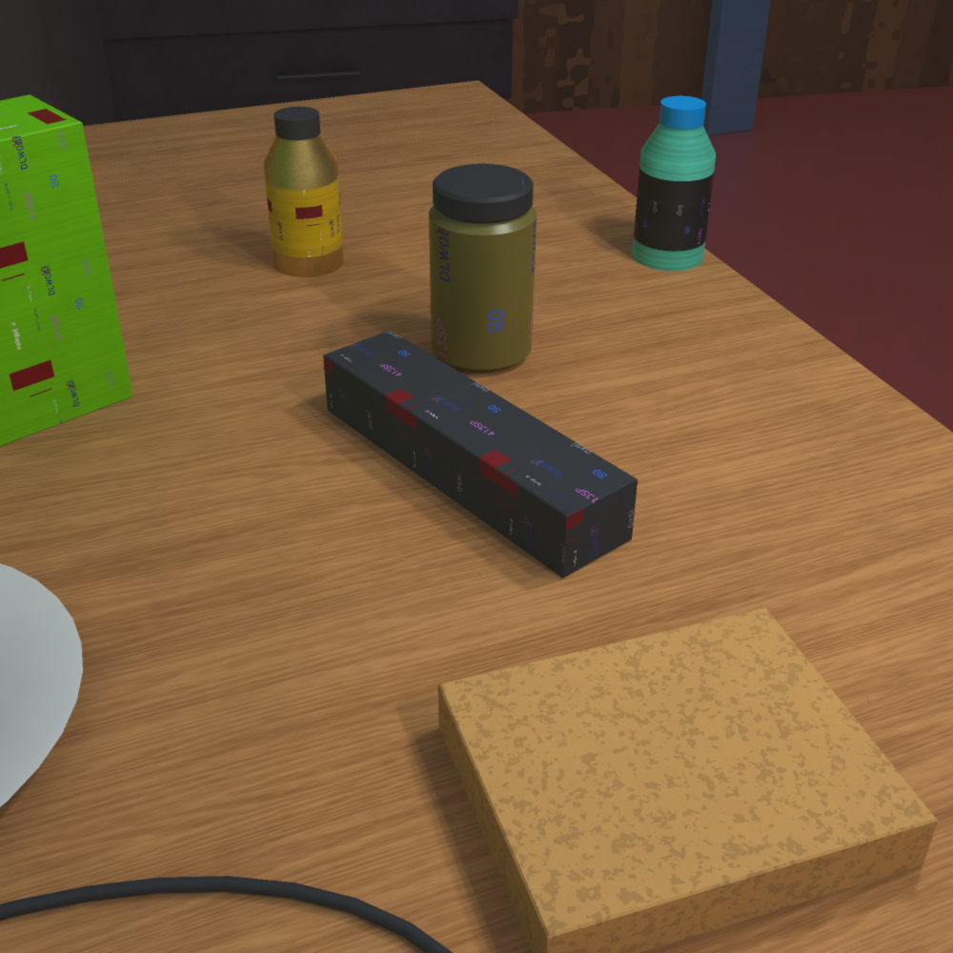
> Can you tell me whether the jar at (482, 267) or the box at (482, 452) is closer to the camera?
box
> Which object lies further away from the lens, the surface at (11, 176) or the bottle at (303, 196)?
bottle at (303, 196)
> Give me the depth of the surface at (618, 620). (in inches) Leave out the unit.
21.2
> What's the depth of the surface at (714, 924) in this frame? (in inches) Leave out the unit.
16.0
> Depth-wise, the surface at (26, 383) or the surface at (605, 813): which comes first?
surface at (605, 813)
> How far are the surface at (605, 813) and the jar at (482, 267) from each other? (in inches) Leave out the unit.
13.9
